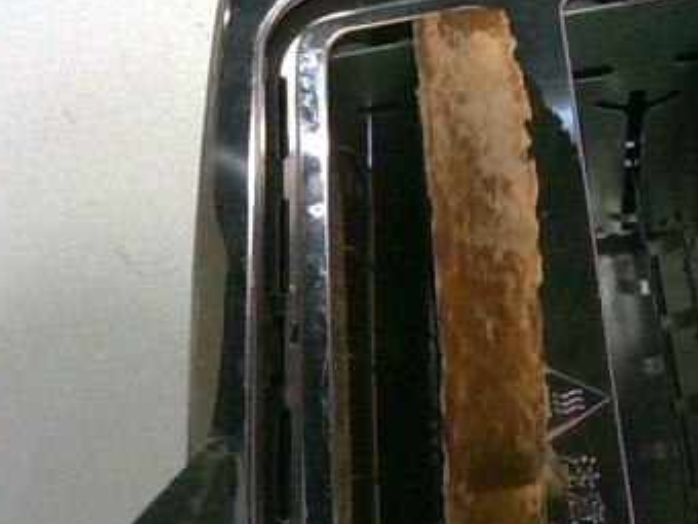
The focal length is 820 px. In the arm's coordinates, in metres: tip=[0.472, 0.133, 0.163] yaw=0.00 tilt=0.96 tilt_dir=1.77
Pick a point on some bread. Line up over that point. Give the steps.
Bread: pixel (475, 105)
Where the gripper would land: (478, 486)
Error right in the picture ≈ 0.004 m
Error up in the picture ≈ 0.061 m
Picture right, in the arm's axes = (cos(yaw), sin(yaw)) = (cos(0.00), sin(0.00)) = (1.000, 0.000)
Picture up, in the arm's axes = (-sin(yaw), cos(yaw)) = (0.000, 1.000)
Move = error right · picture right + error up · picture up = 0.004 · (1.000, 0.000) + 0.061 · (0.000, 1.000) = (0.004, 0.061) m
New position = tip + move = (0.472, 0.133) + (0.004, 0.061) = (0.476, 0.194) m
Distance to move = √(0.004² + 0.061²) = 0.061 m
Lined up already (within 0.02 m)? 0.061 ≥ 0.02, so no
